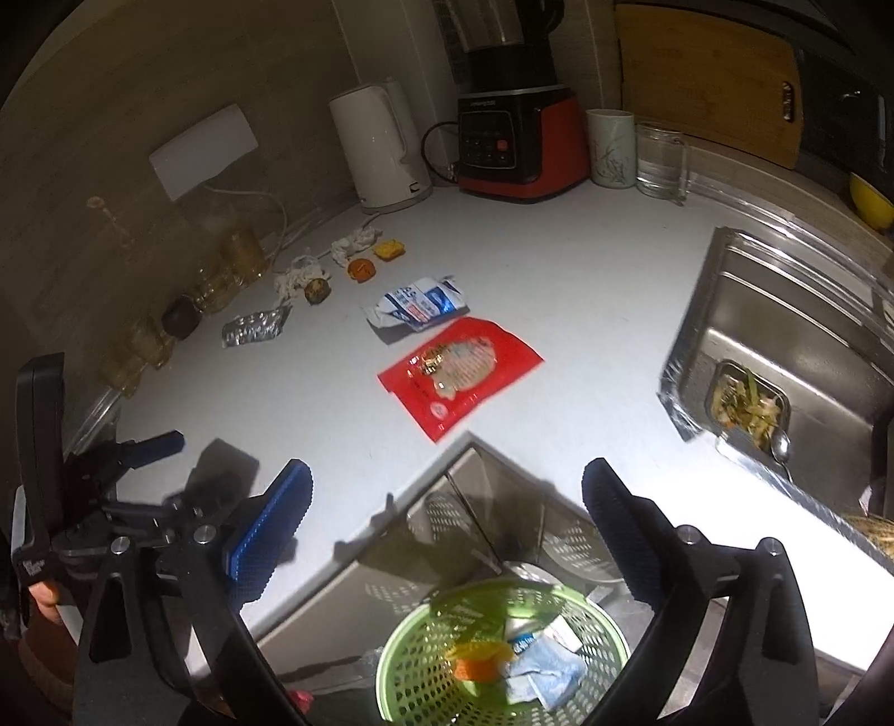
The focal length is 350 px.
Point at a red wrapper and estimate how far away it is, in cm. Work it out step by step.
Position in the image: (473, 359)
Opposite edges: (406, 409), (507, 332)
Span in the image = sqrt((507 - 406)**2 + (409 - 332)**2) = 127 px
Actual span ~ 11.4 cm
Depth = focal length * actual span / span in the image = 350 * 11.4 / 127 = 31.4 cm
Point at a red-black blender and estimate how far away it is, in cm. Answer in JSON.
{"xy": [523, 137], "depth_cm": 42.2}
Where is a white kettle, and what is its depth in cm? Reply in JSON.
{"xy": [374, 122], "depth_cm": 46.8}
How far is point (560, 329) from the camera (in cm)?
30.8
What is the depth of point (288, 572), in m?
0.210
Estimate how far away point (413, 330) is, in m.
0.354
